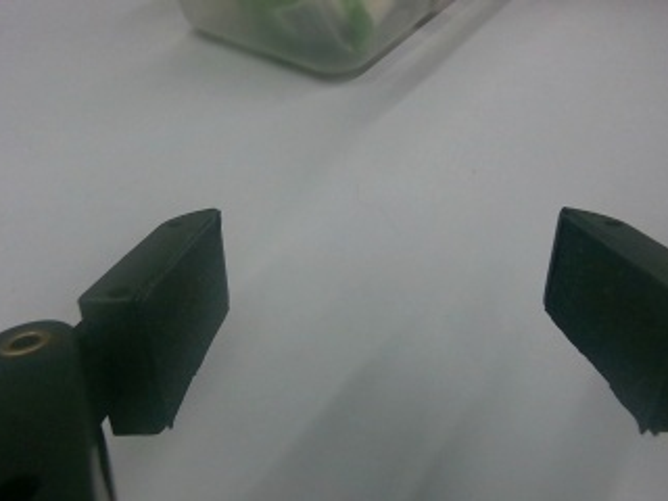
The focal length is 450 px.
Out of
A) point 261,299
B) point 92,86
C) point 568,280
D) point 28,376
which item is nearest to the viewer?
point 28,376

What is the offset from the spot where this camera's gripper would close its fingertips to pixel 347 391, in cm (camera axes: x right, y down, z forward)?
(-0.6, 4.6, 2.7)

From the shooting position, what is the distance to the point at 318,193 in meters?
0.190

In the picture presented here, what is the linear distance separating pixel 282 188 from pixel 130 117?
0.330ft

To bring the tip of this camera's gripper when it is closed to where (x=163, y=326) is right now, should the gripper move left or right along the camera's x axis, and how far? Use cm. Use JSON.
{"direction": "left", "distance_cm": 3.9}

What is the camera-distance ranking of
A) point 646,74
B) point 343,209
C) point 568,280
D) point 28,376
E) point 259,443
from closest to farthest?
point 28,376
point 568,280
point 259,443
point 343,209
point 646,74

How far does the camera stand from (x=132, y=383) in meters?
0.075

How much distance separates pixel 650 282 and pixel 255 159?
16.7 centimetres

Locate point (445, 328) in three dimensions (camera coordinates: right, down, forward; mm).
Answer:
(36, 25, 145)

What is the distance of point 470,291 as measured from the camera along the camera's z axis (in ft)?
0.503

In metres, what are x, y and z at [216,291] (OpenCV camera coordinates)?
(-0.026, 0.009, 0.101)

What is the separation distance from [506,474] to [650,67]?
235mm

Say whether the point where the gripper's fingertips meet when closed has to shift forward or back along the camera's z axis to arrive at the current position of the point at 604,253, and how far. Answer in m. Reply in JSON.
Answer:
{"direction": "back", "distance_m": 0.025}

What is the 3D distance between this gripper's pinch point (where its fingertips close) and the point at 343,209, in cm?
7.6

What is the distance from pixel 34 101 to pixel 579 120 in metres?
0.282

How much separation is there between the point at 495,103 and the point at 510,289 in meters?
0.114

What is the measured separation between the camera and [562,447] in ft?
0.392

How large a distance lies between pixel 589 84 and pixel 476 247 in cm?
13.3

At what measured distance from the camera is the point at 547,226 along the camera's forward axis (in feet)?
0.555

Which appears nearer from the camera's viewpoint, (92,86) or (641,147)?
(641,147)

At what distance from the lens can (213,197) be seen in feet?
0.631

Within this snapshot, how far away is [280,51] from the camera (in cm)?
24.6

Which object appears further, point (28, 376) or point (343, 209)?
point (343, 209)

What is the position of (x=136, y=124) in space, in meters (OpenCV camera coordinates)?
(-0.098, -0.063, 0.231)

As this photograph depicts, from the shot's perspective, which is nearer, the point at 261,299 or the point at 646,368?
the point at 646,368

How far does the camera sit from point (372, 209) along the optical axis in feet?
0.594

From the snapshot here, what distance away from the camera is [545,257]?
160 mm
